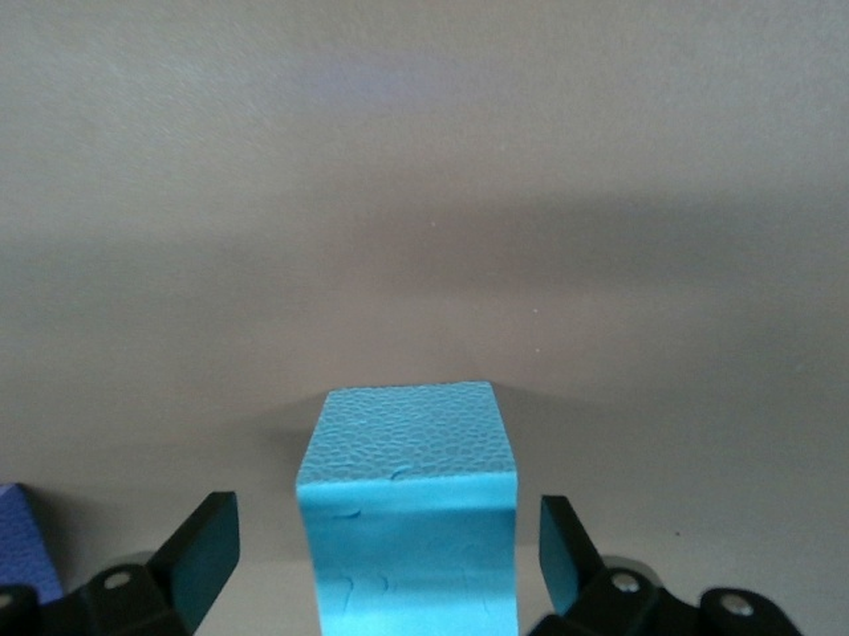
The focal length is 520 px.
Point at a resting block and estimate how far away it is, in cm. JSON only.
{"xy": [407, 484], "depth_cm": 13.6}
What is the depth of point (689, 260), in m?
0.18
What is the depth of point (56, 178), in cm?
16.6
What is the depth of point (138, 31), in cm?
15.3
